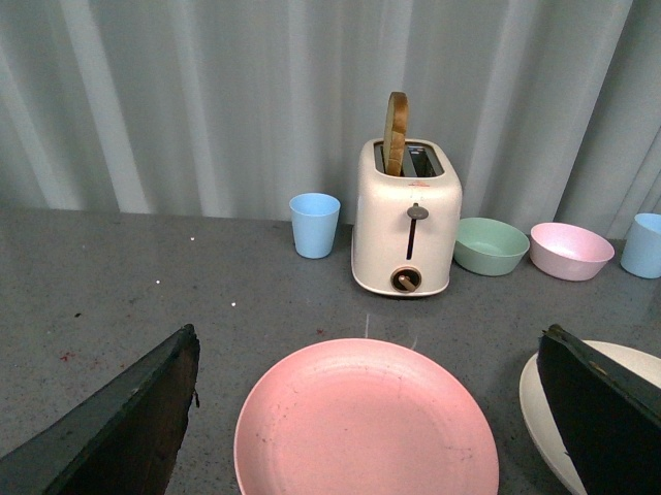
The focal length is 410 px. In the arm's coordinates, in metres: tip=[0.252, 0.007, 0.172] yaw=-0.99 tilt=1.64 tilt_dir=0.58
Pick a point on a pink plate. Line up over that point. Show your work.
Pink plate: at (364, 423)
Spot straight below the gripper: below the image
Offset right in the image ≈ 0.032 m
Offset up in the image ≈ 0.206 m
Image right, in the arm's axes = (cos(yaw), sin(yaw)) = (cos(-0.99), sin(-0.99)) = (0.549, -0.836)
Image up, in the arm's axes = (-sin(yaw), cos(yaw)) = (0.836, 0.549)
Move = offset right × image right + offset up × image up = 0.032 × (0.549, -0.836) + 0.206 × (0.836, 0.549) = (0.190, 0.086) m
Goal = tip + move = (0.252, 0.007) + (0.190, 0.086) = (0.442, 0.093) m
Distance to move = √(0.190² + 0.086²) = 0.209 m
Lined up before the move (within 0.02 m)? 0.209 ≥ 0.02, so no
